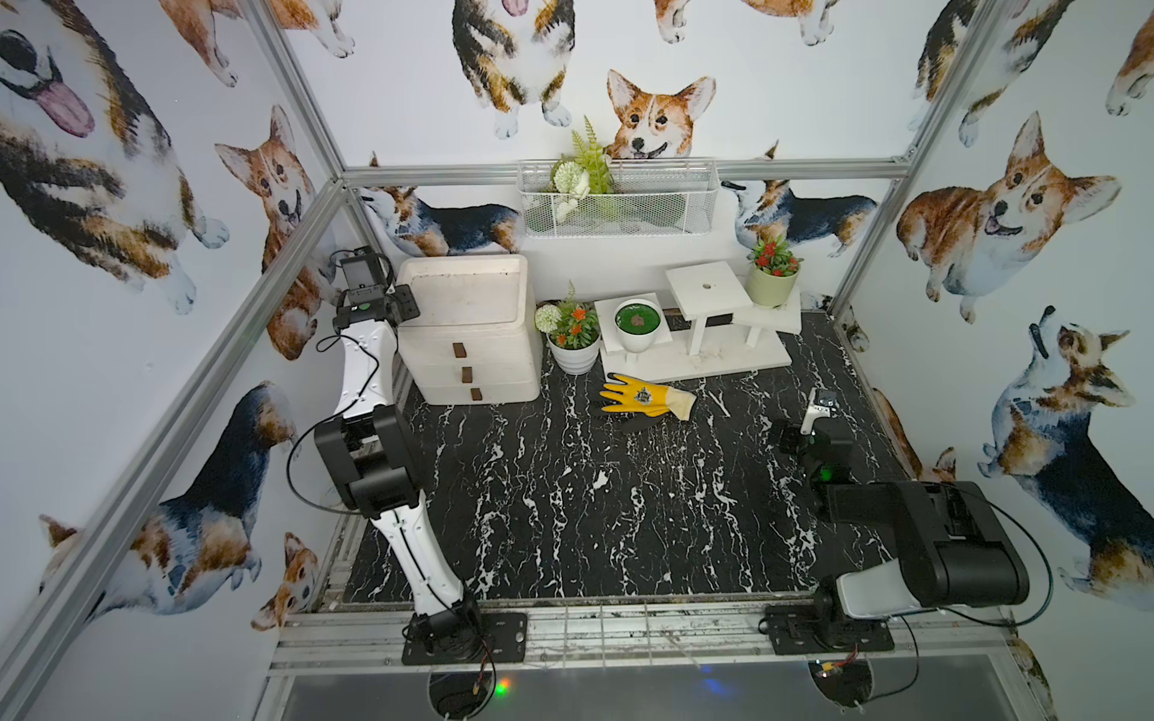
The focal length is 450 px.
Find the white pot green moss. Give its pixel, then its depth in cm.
(638, 321), 91.1 cm
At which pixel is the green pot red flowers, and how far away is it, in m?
(773, 270), 0.972 m
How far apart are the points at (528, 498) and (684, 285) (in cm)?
55.6
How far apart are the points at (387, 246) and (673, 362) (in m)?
0.752
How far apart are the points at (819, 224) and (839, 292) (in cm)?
23.4
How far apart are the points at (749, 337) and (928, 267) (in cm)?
39.2
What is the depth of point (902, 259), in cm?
100.8
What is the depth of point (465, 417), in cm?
104.0
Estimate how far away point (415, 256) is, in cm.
111.4
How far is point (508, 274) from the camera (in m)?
0.993
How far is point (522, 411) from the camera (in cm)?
105.1
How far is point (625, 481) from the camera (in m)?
0.935
